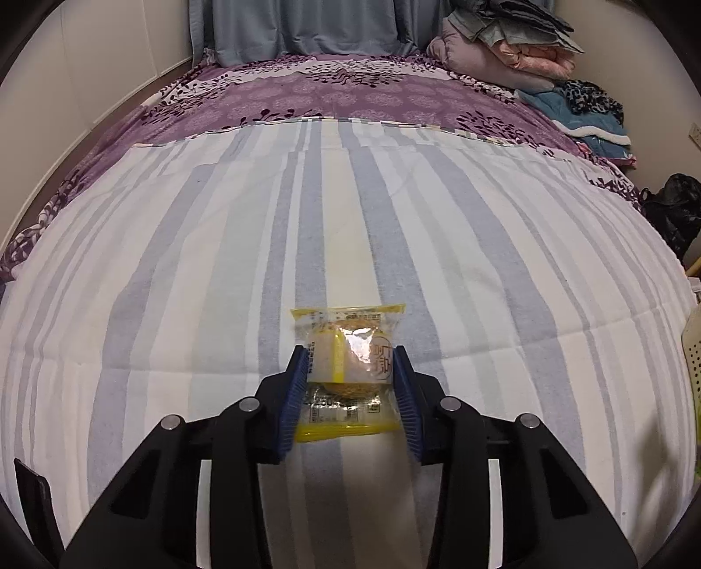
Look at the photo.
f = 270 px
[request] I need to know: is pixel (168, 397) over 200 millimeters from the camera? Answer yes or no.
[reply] No.
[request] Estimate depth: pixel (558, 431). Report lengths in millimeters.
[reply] About 105 millimeters.
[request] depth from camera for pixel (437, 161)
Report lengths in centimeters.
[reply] About 26.8 centimeters.
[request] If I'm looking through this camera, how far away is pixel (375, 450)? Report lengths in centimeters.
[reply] About 10.8 centimeters.
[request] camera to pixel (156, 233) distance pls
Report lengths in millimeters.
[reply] About 195 millimeters.
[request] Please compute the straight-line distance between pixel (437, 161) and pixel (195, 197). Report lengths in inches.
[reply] About 10.3 inches.
